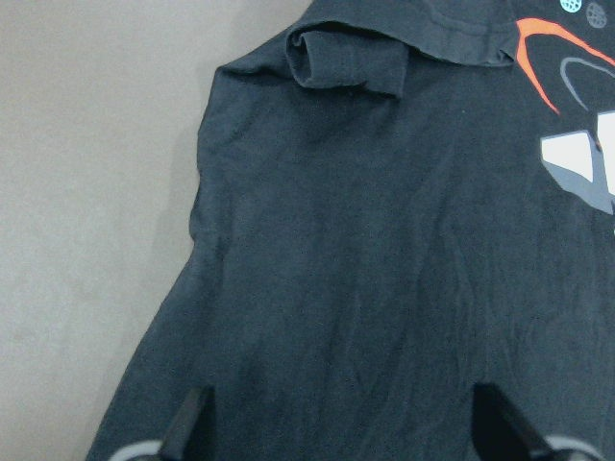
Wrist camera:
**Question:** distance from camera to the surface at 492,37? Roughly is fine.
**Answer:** 9 in

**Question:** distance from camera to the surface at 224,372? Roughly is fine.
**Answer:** 7 in

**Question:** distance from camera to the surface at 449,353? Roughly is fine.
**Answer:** 8 in

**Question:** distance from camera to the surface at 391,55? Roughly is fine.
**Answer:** 8 in

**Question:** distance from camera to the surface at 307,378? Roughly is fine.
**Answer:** 7 in

